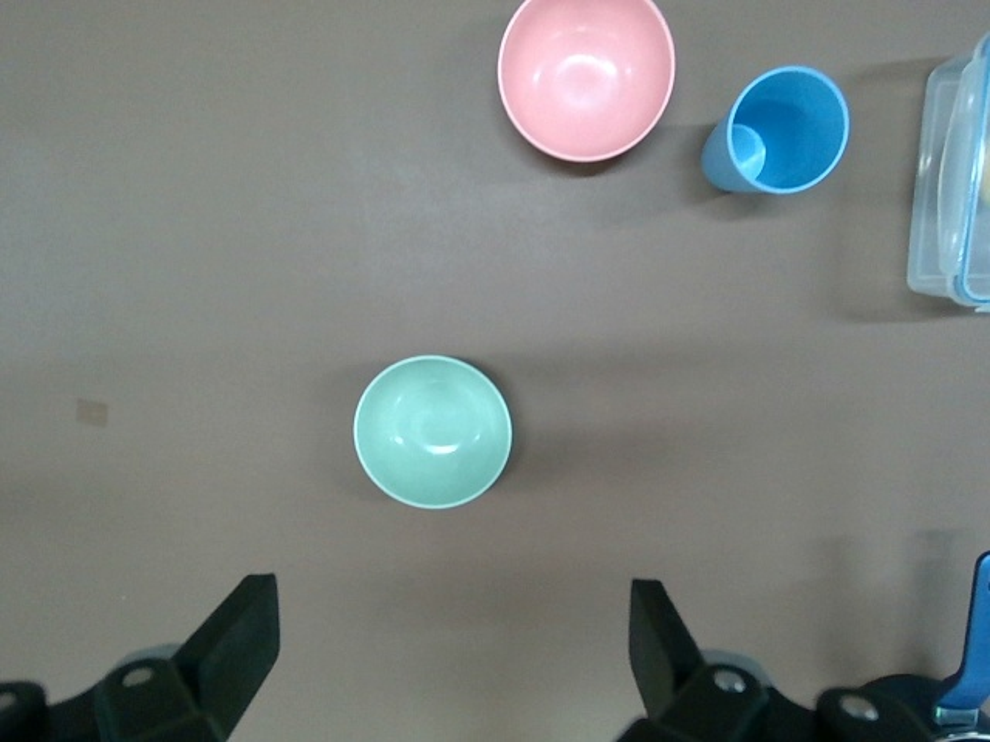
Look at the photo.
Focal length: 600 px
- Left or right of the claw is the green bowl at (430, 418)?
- left
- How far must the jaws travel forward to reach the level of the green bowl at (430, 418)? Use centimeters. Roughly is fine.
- roughly 39 cm
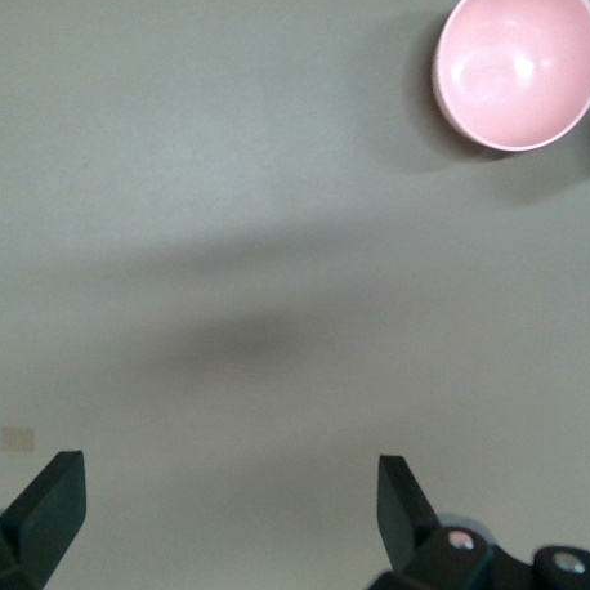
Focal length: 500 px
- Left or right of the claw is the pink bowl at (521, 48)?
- right
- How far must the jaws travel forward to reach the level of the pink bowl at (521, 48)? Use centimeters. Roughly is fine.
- roughly 28 cm
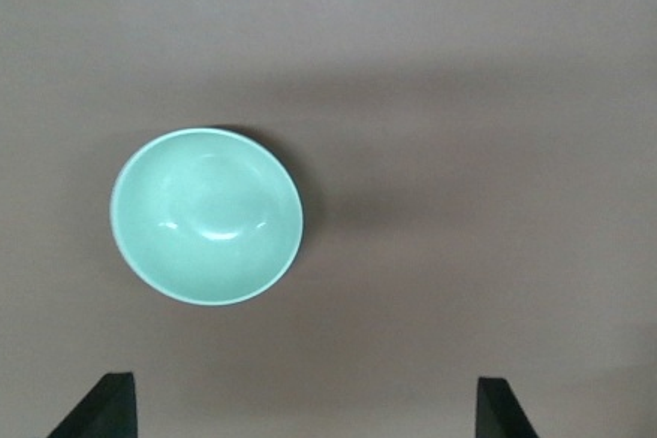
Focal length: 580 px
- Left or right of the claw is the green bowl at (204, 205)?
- left
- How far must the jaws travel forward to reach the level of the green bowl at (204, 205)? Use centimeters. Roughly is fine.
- roughly 30 cm
